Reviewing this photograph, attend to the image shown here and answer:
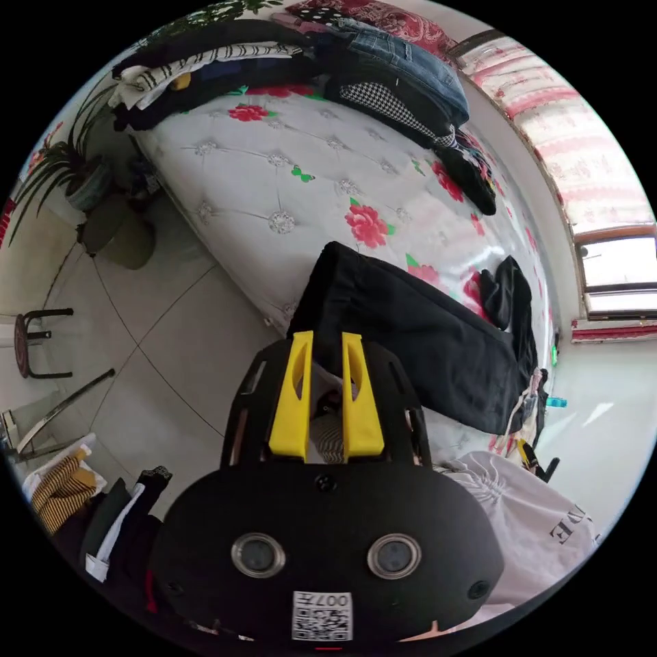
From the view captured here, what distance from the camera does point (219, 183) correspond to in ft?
0.64

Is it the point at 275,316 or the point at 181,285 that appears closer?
the point at 275,316

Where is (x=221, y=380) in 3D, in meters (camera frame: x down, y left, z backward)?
(0.263, 0.616, -0.954)

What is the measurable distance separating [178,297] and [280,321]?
98.5 cm

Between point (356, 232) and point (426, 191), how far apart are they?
28.0 centimetres

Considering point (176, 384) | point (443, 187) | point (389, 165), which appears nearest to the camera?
point (389, 165)

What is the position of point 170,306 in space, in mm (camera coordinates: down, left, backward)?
(-144, 893, -834)

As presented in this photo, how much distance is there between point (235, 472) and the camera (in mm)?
46

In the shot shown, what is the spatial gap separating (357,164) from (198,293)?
99.9 centimetres

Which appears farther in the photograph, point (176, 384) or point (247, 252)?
point (176, 384)

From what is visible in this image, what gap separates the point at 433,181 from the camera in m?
0.38

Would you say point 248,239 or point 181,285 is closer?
point 248,239

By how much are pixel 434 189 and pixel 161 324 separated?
133.2 cm

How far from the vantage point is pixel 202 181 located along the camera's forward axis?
0.19 meters

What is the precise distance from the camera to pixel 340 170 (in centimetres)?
27.0

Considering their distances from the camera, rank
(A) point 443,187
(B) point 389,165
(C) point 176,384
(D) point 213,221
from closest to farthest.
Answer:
(D) point 213,221, (B) point 389,165, (A) point 443,187, (C) point 176,384

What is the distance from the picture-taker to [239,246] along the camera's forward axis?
0.737 feet

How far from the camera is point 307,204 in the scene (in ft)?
0.80

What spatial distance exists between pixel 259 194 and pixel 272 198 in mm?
20

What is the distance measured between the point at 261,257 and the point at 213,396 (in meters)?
1.02

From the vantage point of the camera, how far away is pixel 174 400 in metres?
0.84

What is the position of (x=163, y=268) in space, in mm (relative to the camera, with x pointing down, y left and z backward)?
(-367, 961, -807)

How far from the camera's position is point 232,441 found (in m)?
0.06
